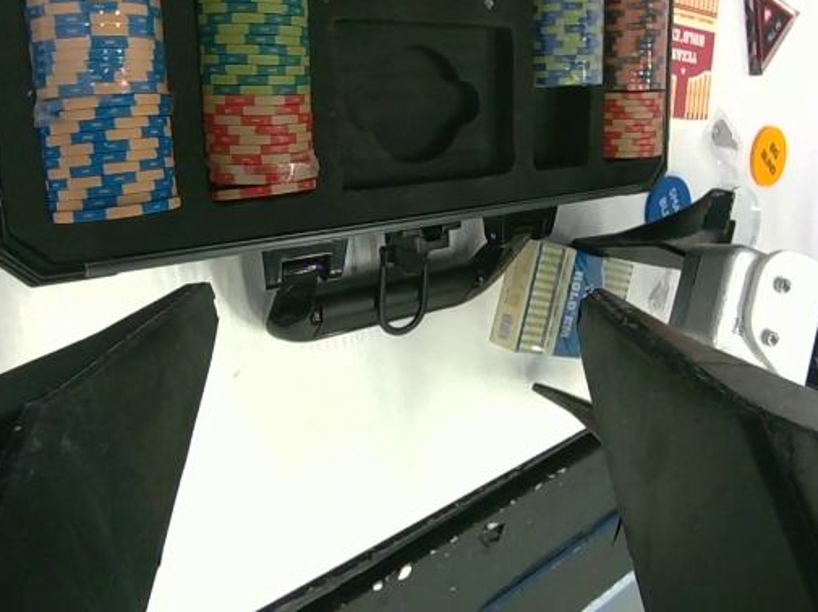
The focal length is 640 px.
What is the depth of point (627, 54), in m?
0.32
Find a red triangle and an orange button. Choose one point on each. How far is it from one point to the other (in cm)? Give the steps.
Red triangle: pixel (771, 17), depth: about 48.1 cm
Orange button: pixel (771, 143), depth: about 51.3 cm
Offset in the image plane: about 9.5 cm
Depth offset = 51.3 - 48.1 = 3.2 cm
Straight-line distance = sqrt(offset in the image plane^2 + depth offset^2) = sqrt(9.5^2 + 3.2^2) = 10.0 cm
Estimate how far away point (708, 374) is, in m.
0.09
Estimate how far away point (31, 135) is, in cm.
19.0
